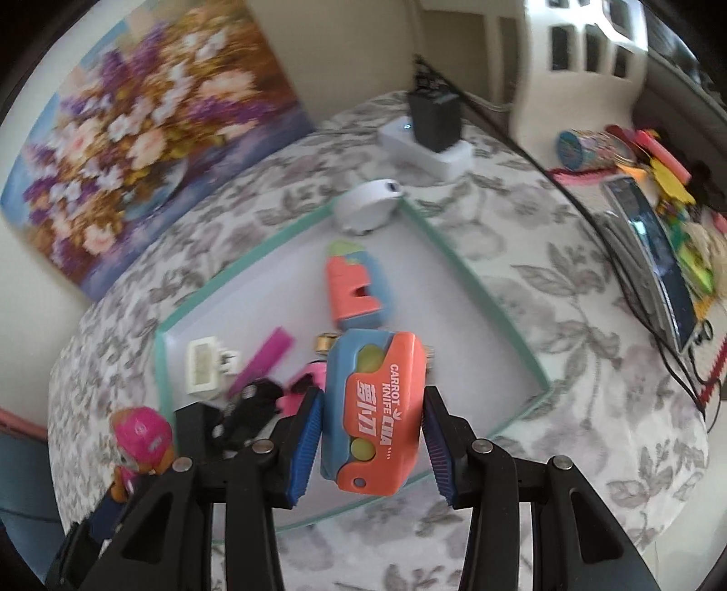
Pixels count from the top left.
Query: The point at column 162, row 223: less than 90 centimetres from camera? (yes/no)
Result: Yes.
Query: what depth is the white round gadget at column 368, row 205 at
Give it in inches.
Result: I'd say 8.4 inches.
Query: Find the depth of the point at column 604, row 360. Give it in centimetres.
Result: It's roughly 15.9 centimetres from the lens.
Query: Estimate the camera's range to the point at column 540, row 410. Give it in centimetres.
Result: Close to 16.3 centimetres.
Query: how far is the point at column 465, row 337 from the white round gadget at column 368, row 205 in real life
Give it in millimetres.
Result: Just about 128 millimetres.
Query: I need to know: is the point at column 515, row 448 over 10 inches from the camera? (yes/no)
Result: No.
